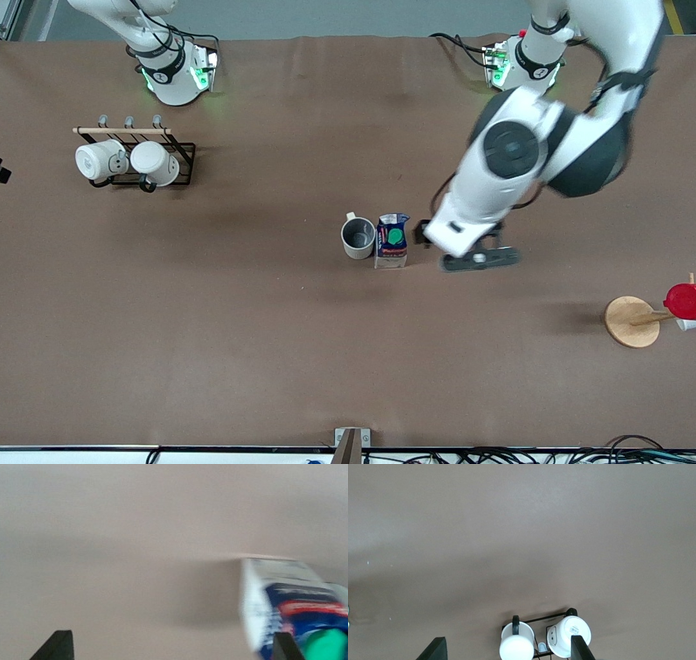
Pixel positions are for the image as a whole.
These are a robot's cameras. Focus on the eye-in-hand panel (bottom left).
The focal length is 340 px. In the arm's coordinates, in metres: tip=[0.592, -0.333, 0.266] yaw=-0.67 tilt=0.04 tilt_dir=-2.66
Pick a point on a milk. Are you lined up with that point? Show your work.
Milk: at (296, 616)
Where the gripper would land: (190, 545)
Offset right in the picture: about 0.089 m
Offset up in the picture: about -0.025 m
Picture right, in the arm's axes = (cos(yaw), sin(yaw)) = (cos(-0.67), sin(-0.67)) = (0.784, -0.621)
Picture up, in the arm's axes = (-sin(yaw), cos(yaw)) = (0.621, 0.784)
Move = offset right * picture right + offset up * picture up = 0.089 * (0.784, -0.621) + (-0.025) * (0.621, 0.784) = (0.054, -0.075) m
Goal = tip + move = (0.592, -0.333) + (0.054, -0.075) = (0.646, -0.408) m
Length of the move = sqrt(0.054^2 + (-0.075)^2) = 0.092 m
Lined up (within 0.02 m)? 0.092 >= 0.02, so no
